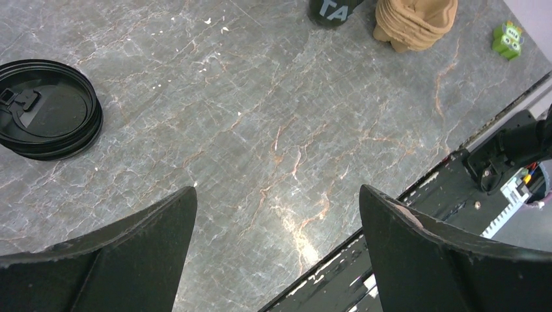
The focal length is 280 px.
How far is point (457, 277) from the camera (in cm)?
6.7
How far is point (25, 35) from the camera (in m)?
0.321
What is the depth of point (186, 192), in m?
0.134
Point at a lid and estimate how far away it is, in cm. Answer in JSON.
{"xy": [51, 108], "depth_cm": 27.3}
